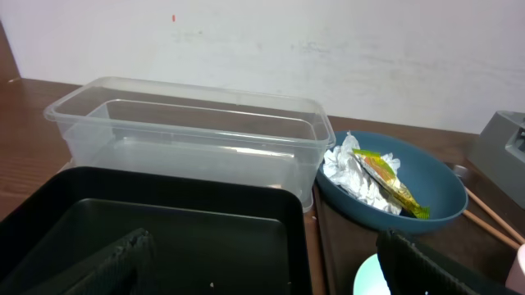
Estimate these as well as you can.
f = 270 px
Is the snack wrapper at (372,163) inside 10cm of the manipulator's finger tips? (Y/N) N
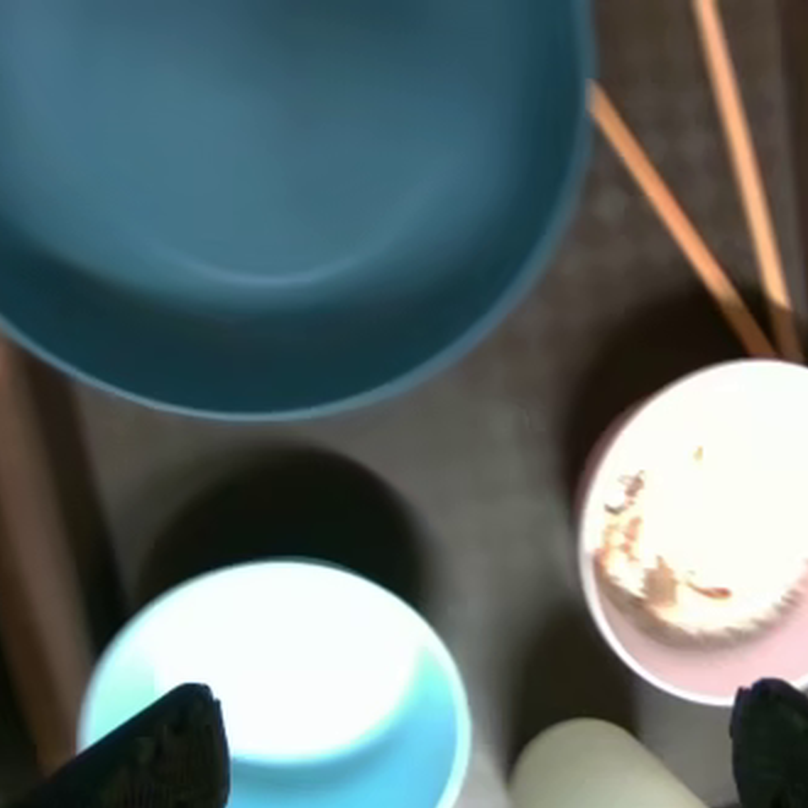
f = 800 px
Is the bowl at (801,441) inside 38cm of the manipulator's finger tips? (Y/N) Y
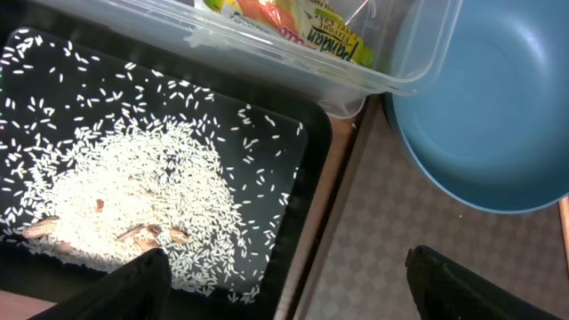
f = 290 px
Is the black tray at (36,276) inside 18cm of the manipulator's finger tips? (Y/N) N
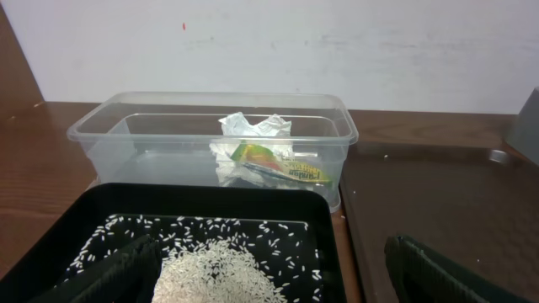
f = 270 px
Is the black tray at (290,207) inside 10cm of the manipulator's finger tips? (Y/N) N
